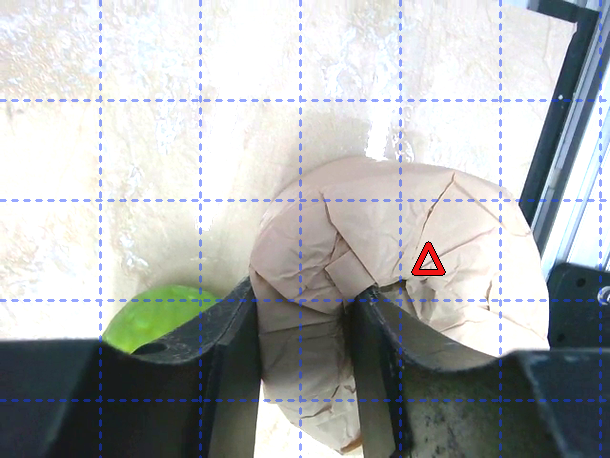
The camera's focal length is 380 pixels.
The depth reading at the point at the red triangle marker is 12.0 centimeters.
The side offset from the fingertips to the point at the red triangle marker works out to 3.9 centimeters to the right.
